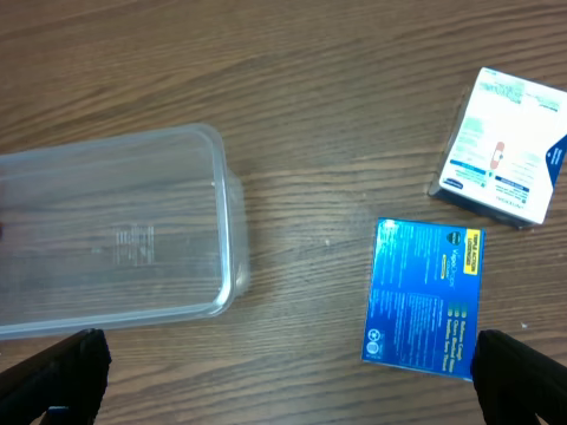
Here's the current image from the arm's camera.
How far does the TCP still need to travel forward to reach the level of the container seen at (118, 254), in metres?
~0.243 m
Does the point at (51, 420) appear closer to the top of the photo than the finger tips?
No
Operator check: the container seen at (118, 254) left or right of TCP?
Left
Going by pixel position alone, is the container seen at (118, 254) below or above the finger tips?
Above
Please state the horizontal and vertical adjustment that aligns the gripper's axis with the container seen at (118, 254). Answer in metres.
Left: 0.161 m / down: 0.119 m
